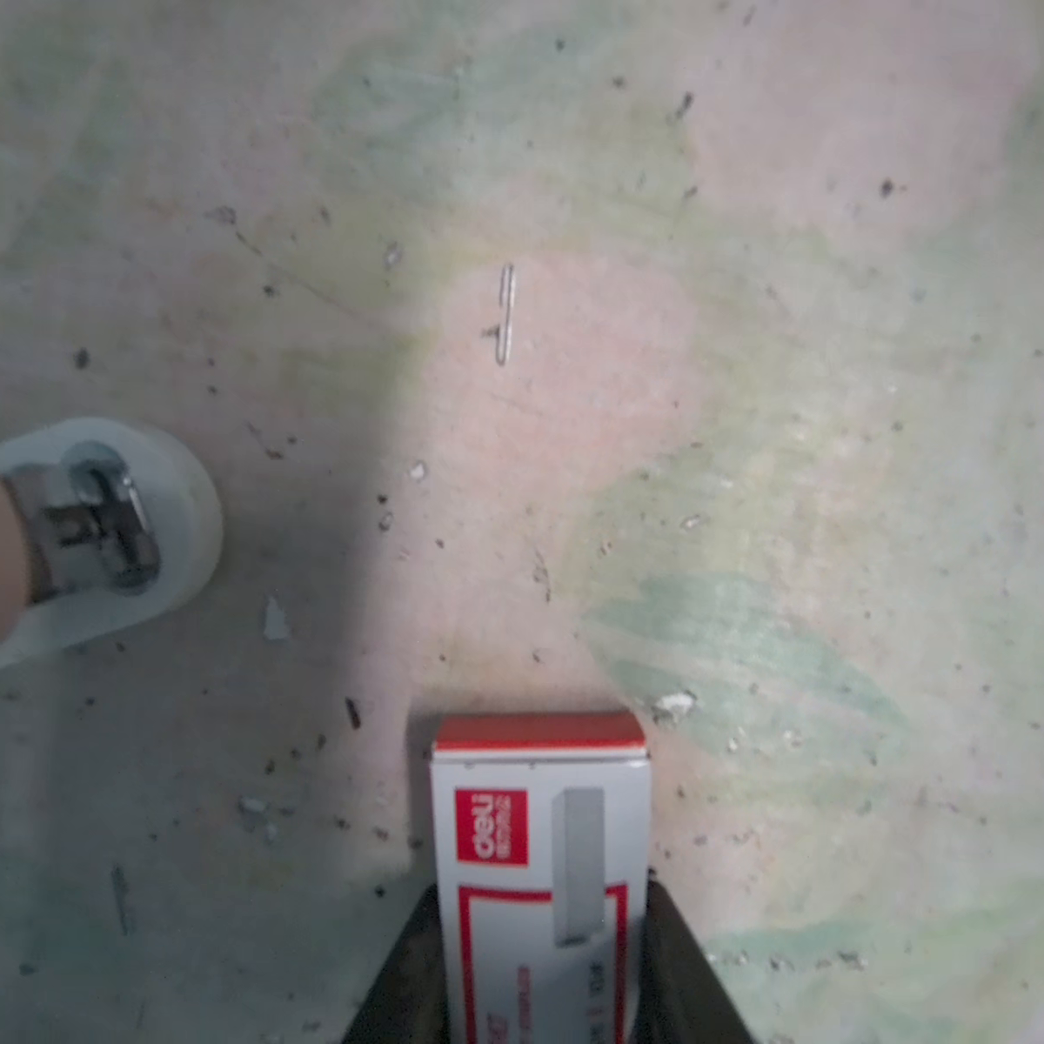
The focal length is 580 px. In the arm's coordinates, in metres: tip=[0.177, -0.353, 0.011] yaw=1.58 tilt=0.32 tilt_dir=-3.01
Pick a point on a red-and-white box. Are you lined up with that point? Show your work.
Red-and-white box: pixel (541, 787)
Going straight down, the gripper lands at: (535, 908)
Offset right in the image ≈ 0.001 m
Offset up in the image ≈ 0.025 m
Image right, in the arm's axes = (cos(yaw), sin(yaw)) = (cos(1.58), sin(1.58)) = (-0.009, 1.000)
Image up, in the arm's axes = (-sin(yaw), cos(yaw)) = (-1.000, -0.009)
Move = offset right × image right + offset up × image up = 0.001 × (-0.009, 1.000) + 0.025 × (-1.000, -0.009) = (-0.025, 0.001) m
Goal = tip + move = (0.177, -0.353) + (-0.025, 0.001) = (0.152, -0.352) m
Distance to move = √((-0.025)² + 0.001²) = 0.025 m
Lined up (within 0.02 m)? 0.025 ≥ 0.02, so no
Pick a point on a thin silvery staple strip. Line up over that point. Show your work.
Thin silvery staple strip: pixel (506, 313)
Going straight down, the gripper lands at: (535, 908)
Offset right in the image ≈ -0.004 m
Offset up in the image ≈ 0.085 m
Image right, in the arm's axes = (cos(yaw), sin(yaw)) = (cos(1.58), sin(1.58)) = (-0.009, 1.000)
Image up, in the arm's axes = (-sin(yaw), cos(yaw)) = (-1.000, -0.009)
Move = offset right × image right + offset up × image up = -0.004 × (-0.009, 1.000) + 0.085 × (-1.000, -0.009) = (-0.085, -0.005) m
Goal = tip + move = (0.177, -0.353) + (-0.085, -0.005) = (0.092, -0.358) m
Distance to move = √((-0.085)² + (-0.005)²) = 0.085 m
Lined up to begin with (within 0.02 m)? 0.085 ≥ 0.02, so no
